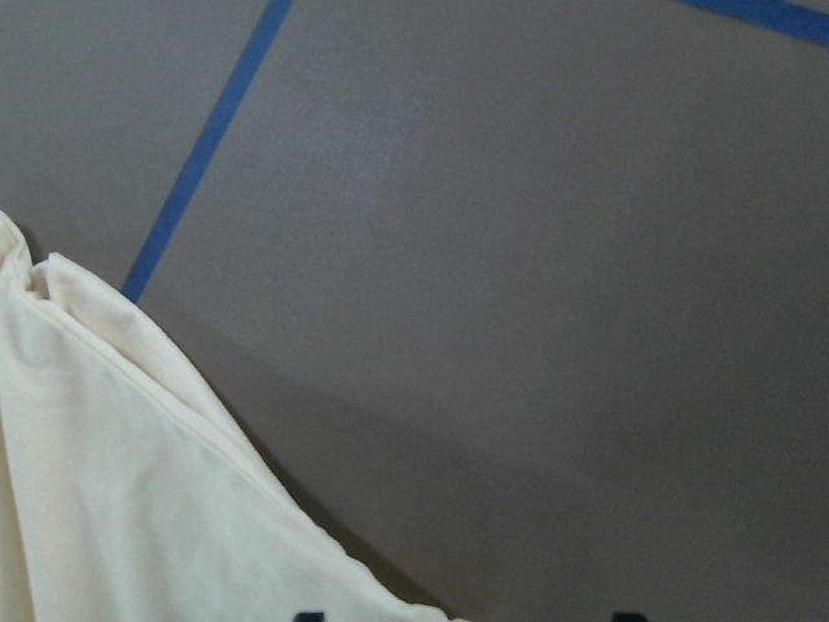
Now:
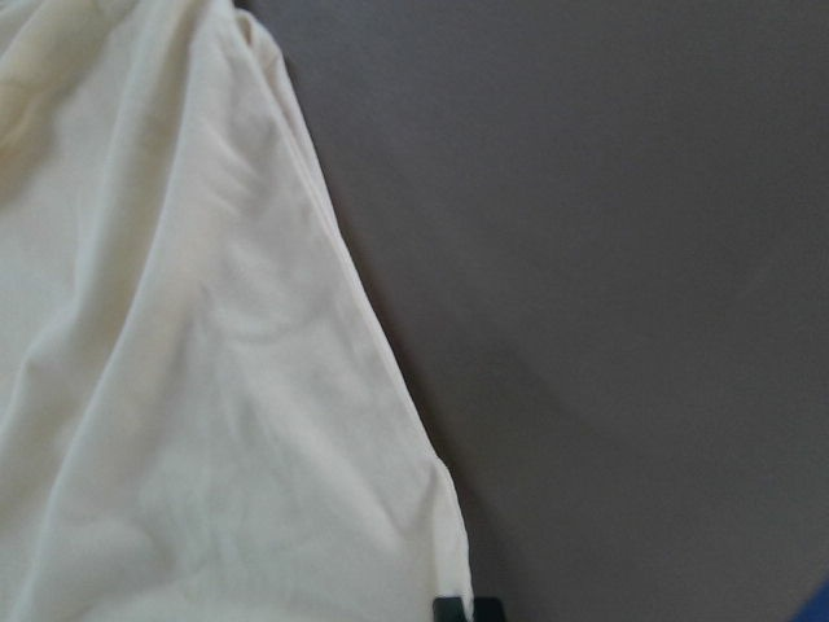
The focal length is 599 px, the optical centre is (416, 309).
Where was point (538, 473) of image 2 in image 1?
out of view
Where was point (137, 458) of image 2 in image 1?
out of view
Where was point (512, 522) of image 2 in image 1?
out of view
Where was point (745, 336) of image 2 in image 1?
out of view
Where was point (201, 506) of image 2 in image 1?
out of view
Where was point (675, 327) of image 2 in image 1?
out of view
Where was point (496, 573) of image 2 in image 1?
out of view
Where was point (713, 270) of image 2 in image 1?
out of view
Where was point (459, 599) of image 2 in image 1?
out of view
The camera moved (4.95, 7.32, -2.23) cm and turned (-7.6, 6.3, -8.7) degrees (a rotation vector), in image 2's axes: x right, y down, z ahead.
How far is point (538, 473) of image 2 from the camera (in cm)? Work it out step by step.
Same point in image 1: out of view, so can't triangulate
Estimated depth ≈ 20.0 cm
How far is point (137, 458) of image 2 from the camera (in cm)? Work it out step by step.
Same point in image 1: out of view, so can't triangulate
Estimated depth ≈ 21.7 cm
